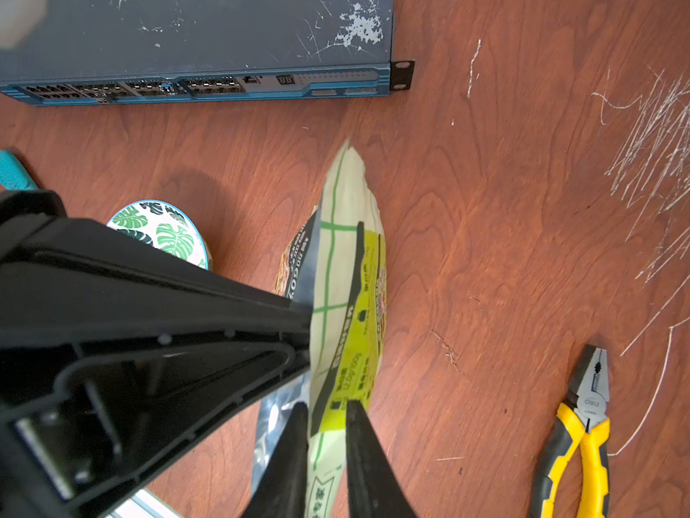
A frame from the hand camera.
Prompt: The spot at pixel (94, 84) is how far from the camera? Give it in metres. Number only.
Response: 0.300

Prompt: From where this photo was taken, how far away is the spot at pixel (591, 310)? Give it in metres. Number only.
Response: 0.269

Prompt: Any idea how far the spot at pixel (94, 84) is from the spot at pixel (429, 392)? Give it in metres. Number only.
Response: 0.462

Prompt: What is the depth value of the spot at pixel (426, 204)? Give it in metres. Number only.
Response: 0.288

